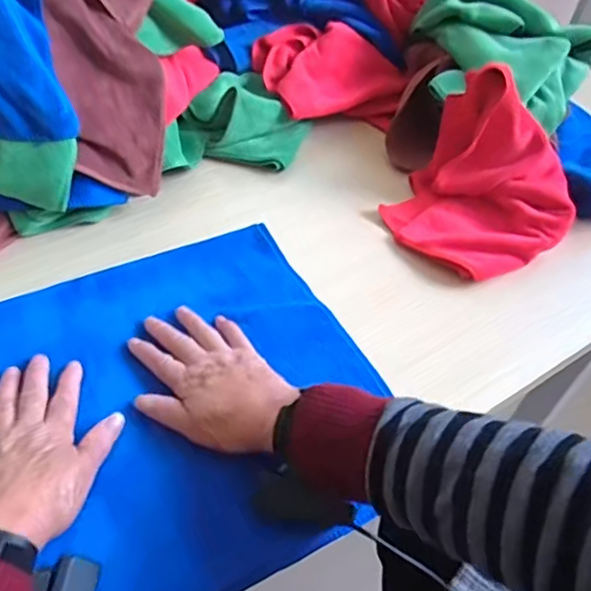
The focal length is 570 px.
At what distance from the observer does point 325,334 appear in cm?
52.7

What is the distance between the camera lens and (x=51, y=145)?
546 millimetres

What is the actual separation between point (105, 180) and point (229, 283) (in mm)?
176

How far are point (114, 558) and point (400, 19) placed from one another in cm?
78.3

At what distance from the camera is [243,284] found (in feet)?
1.85

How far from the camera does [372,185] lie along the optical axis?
0.70m

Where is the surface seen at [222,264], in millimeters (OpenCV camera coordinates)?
(-75, -32, 577)

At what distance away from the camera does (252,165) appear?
28.17 inches

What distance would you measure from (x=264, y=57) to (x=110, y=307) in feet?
1.45

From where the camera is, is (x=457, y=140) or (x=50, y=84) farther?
(x=457, y=140)

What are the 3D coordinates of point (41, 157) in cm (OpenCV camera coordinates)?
(-24.6, -13.4, 54.8)

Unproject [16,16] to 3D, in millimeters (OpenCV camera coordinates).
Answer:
(-252, -252, 511)

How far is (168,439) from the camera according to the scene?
0.45m

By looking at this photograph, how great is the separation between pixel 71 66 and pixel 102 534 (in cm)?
44.0

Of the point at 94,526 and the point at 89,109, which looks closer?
the point at 94,526

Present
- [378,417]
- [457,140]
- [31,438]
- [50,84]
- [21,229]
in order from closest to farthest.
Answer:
1. [378,417]
2. [31,438]
3. [50,84]
4. [21,229]
5. [457,140]

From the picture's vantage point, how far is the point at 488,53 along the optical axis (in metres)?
0.74

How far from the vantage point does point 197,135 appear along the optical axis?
723 mm

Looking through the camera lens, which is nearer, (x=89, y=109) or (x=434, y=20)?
(x=89, y=109)

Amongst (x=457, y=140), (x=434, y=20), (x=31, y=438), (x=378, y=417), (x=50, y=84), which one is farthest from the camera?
(x=434, y=20)

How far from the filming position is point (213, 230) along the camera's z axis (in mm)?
698

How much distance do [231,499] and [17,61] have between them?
0.42m

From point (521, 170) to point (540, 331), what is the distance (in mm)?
187
